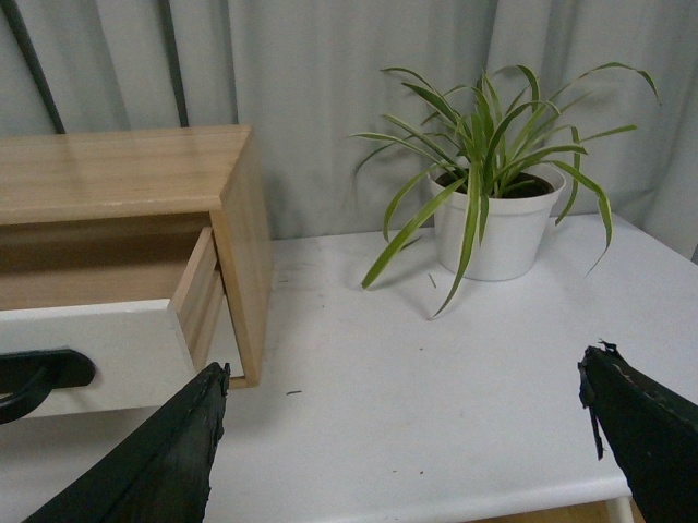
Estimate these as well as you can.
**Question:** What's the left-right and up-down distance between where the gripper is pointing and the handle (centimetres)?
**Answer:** 18.3 centimeters to the left and 10.0 centimeters down, roughly.

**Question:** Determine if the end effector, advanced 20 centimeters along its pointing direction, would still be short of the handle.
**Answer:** no

